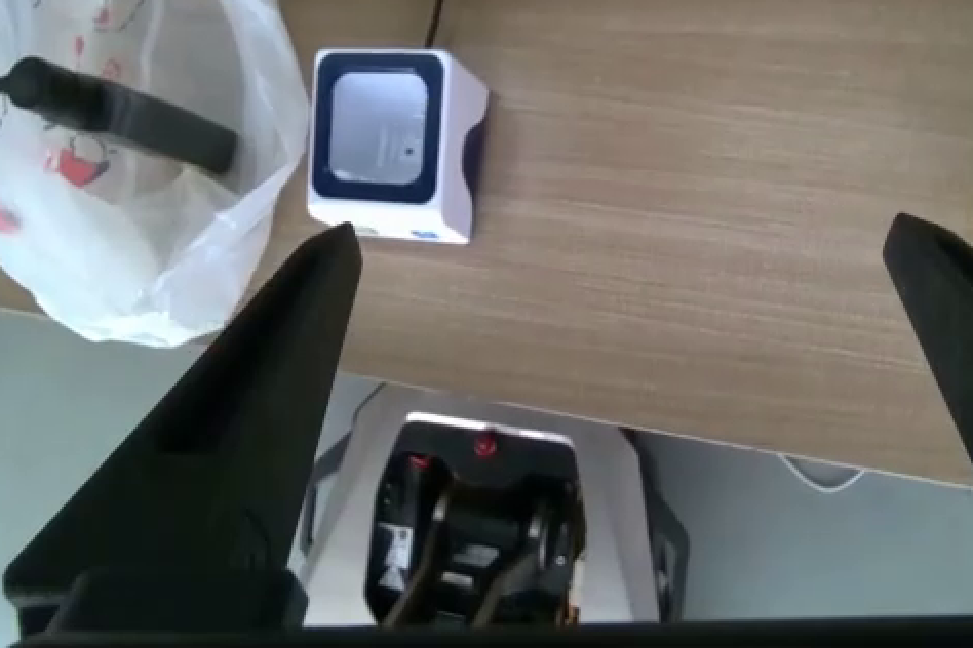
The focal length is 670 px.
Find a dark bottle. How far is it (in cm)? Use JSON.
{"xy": [87, 103], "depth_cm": 40.1}
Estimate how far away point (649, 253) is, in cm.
41.7
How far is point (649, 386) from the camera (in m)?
0.406
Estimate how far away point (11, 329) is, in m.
1.446
